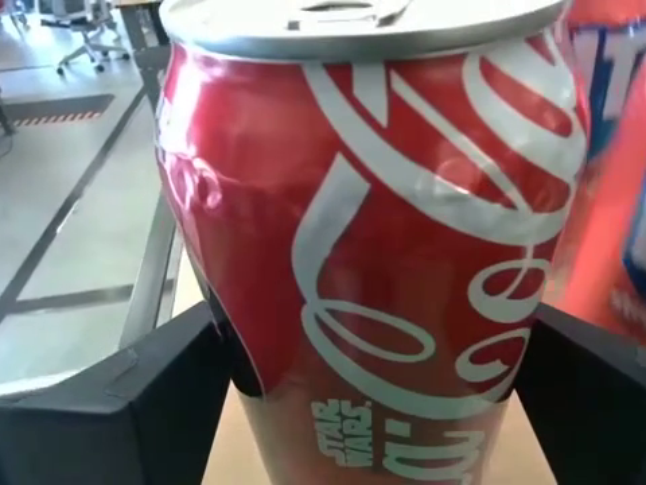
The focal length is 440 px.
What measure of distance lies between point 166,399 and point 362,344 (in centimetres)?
3.2

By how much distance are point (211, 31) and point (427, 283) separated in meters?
0.04

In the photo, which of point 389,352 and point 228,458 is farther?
point 228,458

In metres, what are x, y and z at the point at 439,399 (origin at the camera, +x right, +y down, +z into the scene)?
(0.020, 0.027, 0.076)

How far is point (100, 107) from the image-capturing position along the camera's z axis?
3197 mm

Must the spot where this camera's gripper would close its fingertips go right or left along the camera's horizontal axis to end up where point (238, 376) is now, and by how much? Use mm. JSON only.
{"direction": "left", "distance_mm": 31}

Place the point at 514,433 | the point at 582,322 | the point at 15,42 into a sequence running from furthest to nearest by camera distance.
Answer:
the point at 15,42 → the point at 514,433 → the point at 582,322

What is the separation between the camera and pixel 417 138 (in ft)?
0.18

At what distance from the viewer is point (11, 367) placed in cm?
139.0

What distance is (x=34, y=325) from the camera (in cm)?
153.2

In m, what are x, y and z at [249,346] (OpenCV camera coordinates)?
(-0.012, 0.018, 0.074)

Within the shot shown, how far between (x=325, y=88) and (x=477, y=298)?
3.7 cm

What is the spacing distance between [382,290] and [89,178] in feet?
8.60

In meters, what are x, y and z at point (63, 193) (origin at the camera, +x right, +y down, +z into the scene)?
(-1.312, -0.249, 2.255)

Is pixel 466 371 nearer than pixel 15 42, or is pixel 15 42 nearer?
pixel 466 371

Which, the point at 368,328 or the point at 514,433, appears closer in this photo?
the point at 368,328

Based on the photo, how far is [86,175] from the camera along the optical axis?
2.38m

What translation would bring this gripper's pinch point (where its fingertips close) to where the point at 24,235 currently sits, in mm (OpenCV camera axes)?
(-1345, -51, 1881)

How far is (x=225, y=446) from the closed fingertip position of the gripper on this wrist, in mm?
80

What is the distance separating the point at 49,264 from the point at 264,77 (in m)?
2.07

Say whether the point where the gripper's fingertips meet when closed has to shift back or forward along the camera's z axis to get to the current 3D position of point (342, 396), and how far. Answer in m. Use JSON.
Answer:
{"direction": "back", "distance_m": 0.033}

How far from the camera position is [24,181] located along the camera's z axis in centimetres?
241.2

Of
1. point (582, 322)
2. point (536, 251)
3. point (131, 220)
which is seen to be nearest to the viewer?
point (536, 251)

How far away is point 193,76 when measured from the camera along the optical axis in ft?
0.20

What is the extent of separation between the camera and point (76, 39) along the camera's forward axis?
13.186 feet

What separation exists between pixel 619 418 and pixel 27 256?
7.208ft

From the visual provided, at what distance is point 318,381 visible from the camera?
0.07m
